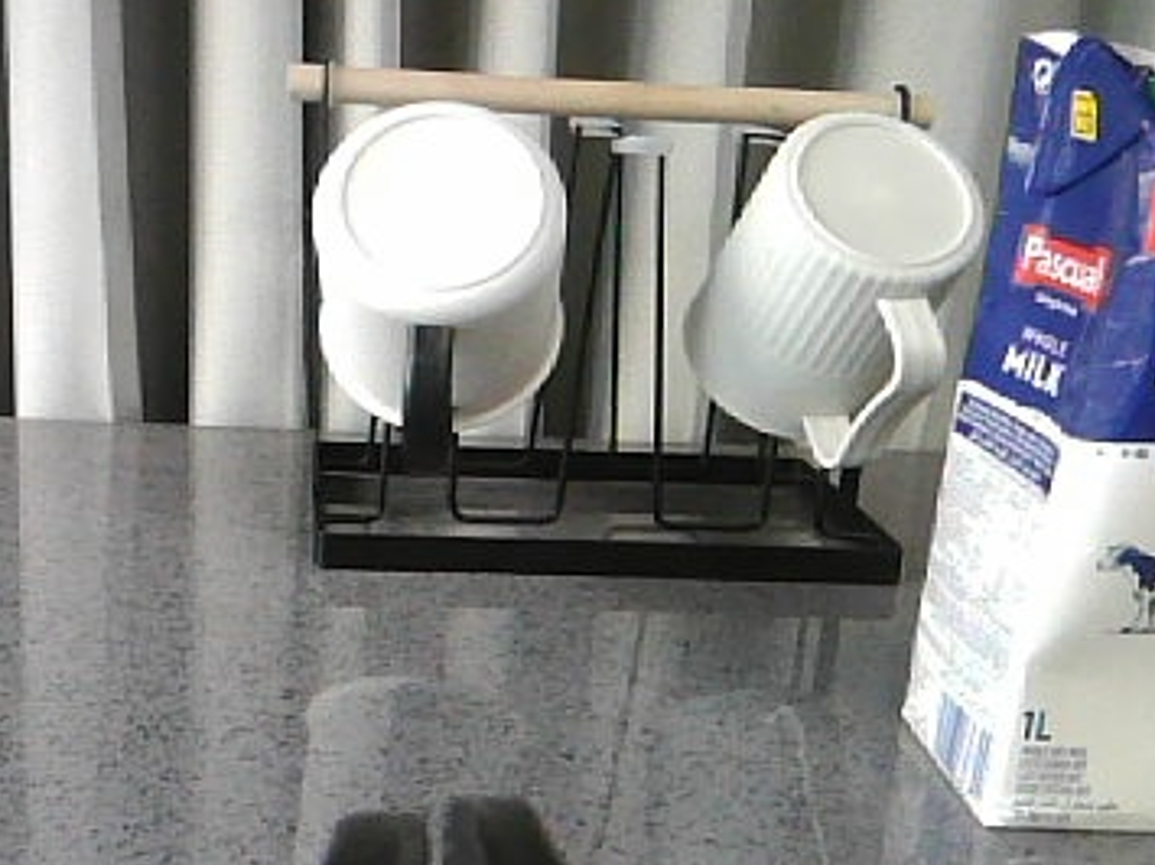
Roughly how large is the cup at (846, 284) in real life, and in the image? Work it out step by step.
Actual size ≈ 11.9 cm
Opposite edges: (764, 431), (929, 139)
Size in the image = √((929 − 764)² + (431 − 139)²) = 335 px
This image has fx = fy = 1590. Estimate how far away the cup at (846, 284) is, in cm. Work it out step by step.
Distance = focal length × actual size ÷ size in the image = 1590 × 11.9 ÷ 335 = 56.5 cm
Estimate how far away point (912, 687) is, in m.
0.489
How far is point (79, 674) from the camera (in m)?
0.499
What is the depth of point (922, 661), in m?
0.484
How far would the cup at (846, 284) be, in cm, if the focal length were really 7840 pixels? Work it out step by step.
Distance = focal length × actual size ÷ size in the image = 7840 × 11.9 ÷ 335 = 278.5 cm
